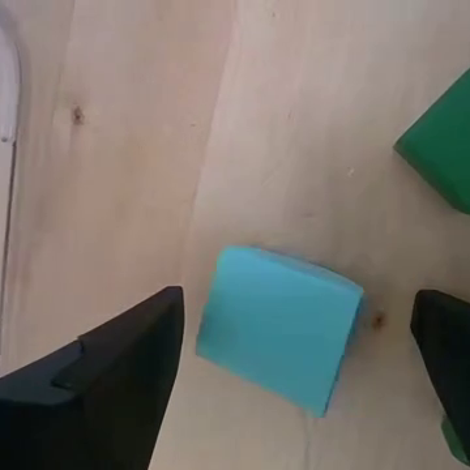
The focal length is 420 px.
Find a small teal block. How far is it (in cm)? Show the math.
Location: (280, 327)
Opposite edges: (207, 303), (345, 351)
Size in pixels = √((345 − 207)² + (351 − 303)²) = 146 px
Real size ≈ 3.4 cm
Depth = focal length × real size / size in pixels = 420 × 3.4 / 146 = 9.8 cm
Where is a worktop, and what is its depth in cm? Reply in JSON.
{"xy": [276, 144], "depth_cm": 11.1}
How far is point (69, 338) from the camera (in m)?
0.13
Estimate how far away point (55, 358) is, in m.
0.07
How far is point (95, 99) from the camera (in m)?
0.12
